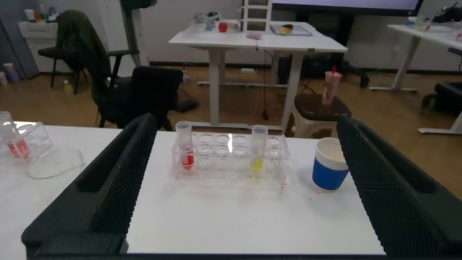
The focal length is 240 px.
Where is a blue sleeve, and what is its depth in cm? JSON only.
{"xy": [330, 165], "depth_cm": 43.5}
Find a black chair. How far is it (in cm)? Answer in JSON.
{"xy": [141, 89], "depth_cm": 112.9}
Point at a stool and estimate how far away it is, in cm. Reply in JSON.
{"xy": [321, 108], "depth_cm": 132.1}
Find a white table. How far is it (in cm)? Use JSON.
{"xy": [237, 216], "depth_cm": 42.9}
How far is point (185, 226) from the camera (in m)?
0.41
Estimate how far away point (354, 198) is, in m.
0.47
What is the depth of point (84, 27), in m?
2.42
